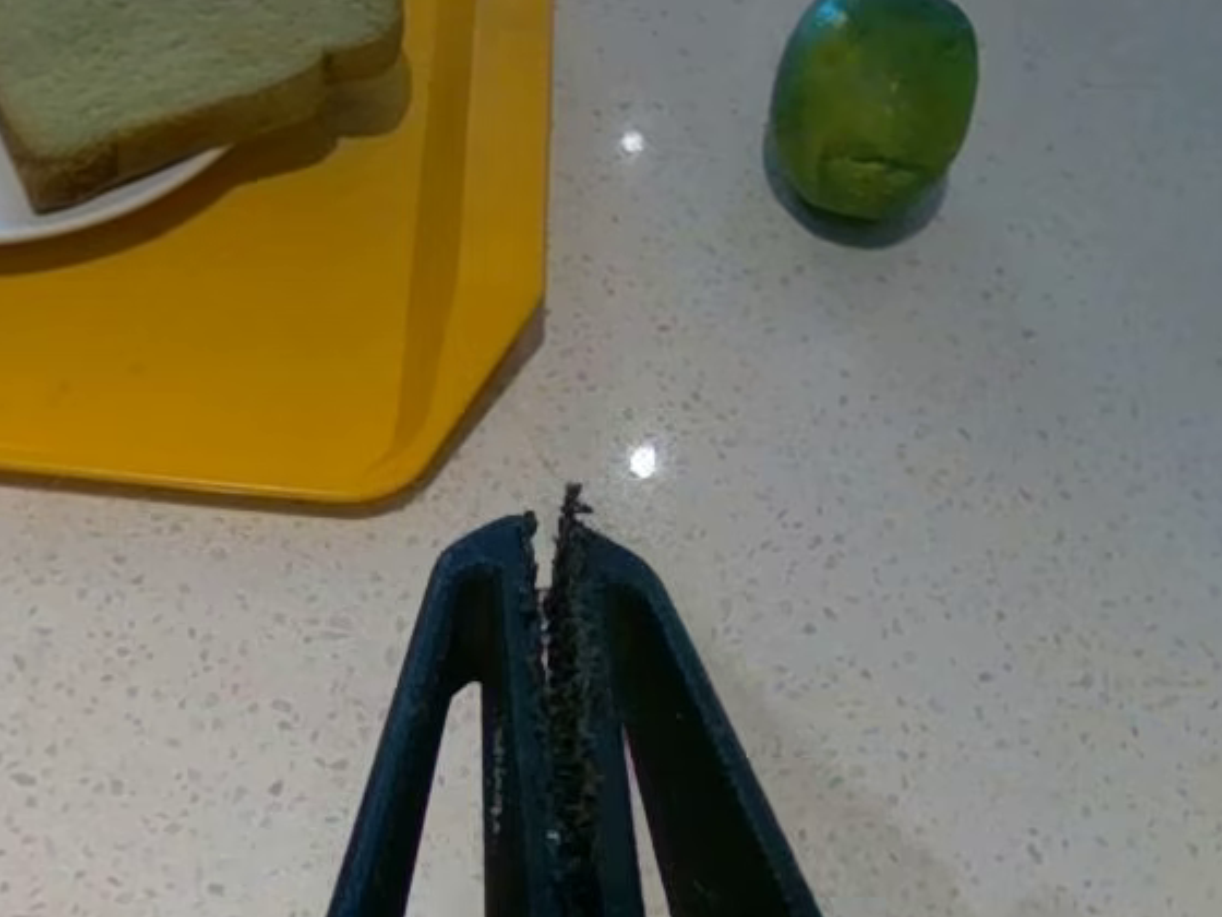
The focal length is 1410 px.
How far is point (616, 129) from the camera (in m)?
0.478
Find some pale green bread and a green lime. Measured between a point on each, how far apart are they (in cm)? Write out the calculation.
Pale green bread: at (169, 31), depth ≈ 43.0 cm
Green lime: at (878, 75), depth ≈ 42.1 cm
Difference in the image plane ≈ 21.5 cm
Depth difference = 43.0 − 42.1 = 0.9 cm
Total distance = √(difference in the image plane² + depth difference²) = √(21.5² + 0.9²) = 21.5 cm
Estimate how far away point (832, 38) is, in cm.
42.9
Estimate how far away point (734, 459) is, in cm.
41.4
